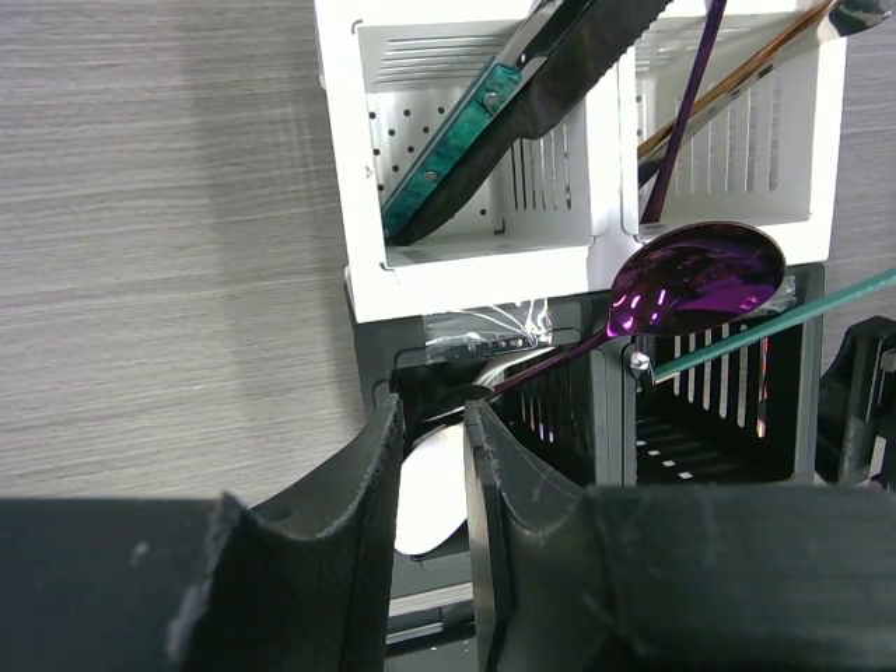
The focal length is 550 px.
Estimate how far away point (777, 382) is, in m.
0.237
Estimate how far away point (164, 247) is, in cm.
28.3
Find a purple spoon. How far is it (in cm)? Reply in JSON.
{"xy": [707, 273], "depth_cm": 16.4}
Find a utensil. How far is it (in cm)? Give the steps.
Pixel: (570, 41)
Opposite edges: (479, 74), (544, 134)
Apparent span = √((544 − 479)² + (134 − 74)²) = 88 px
True span ≈ 3.1 cm
Distance from the camera = focal length × true span / apparent span = 550 × 3.1 / 88 = 19.4 cm
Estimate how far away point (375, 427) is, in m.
0.120
